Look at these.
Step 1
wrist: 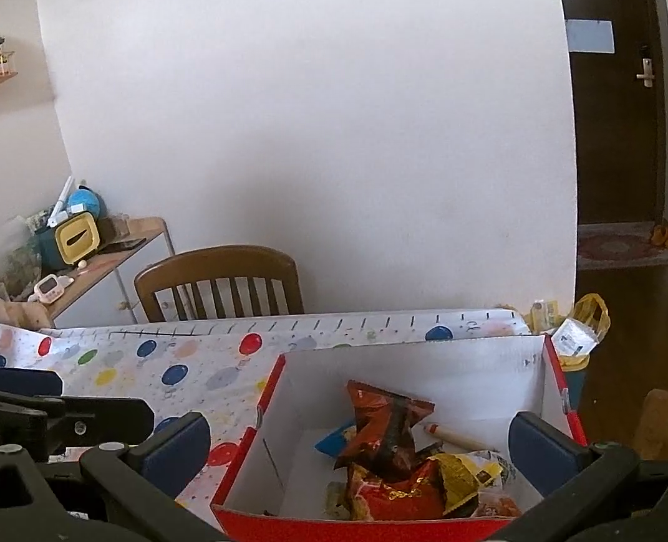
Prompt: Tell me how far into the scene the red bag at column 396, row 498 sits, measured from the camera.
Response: 317mm

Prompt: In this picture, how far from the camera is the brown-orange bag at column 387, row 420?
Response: 382mm

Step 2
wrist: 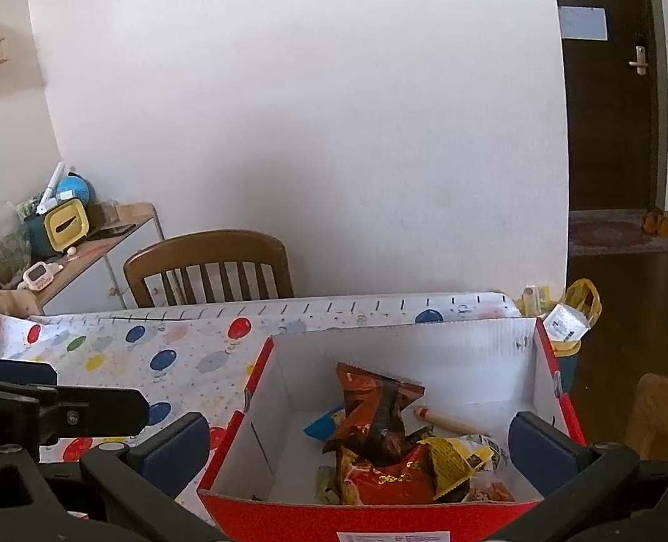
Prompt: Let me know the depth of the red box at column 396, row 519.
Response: 262mm

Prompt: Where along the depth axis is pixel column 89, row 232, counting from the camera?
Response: 1344mm

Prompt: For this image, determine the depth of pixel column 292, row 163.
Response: 1292mm

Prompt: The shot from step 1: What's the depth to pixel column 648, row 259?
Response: 2162mm

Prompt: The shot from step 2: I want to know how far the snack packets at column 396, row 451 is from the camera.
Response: 369mm

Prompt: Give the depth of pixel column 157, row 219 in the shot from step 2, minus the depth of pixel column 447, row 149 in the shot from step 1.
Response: 235mm

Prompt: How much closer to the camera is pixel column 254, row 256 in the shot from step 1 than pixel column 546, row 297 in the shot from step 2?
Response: 299mm

